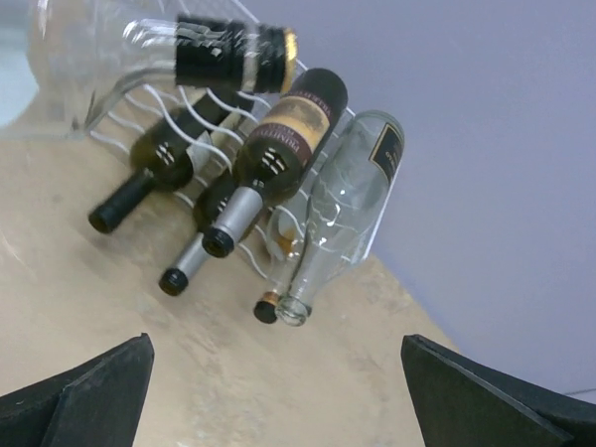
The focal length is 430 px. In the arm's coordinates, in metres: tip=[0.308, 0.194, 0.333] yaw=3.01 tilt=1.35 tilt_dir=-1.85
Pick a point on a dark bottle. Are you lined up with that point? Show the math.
Dark bottle: at (213, 199)
Going straight down, the gripper lands at: (84, 445)
Gap right in the image ≈ 0.070 m
Gap up in the image ≈ 0.250 m
Image right, in the arm's axes = (cos(yaw), sin(yaw)) = (cos(3.01), sin(3.01)) = (-0.991, 0.131)
Image up, in the arm's axes = (-sin(yaw), cos(yaw)) = (-0.131, -0.991)
Move = gap right × image right + gap up × image up = 0.070 × (-0.991, 0.131) + 0.250 × (-0.131, -0.991) = (-0.102, -0.239) m
Target = tip + move = (0.308, 0.194) + (-0.102, -0.239) = (0.206, -0.045) m
Distance to move = √((-0.102)² + (-0.239)²) = 0.260 m
Lined up (within 0.02 m)? 0.260 ≥ 0.02, so no
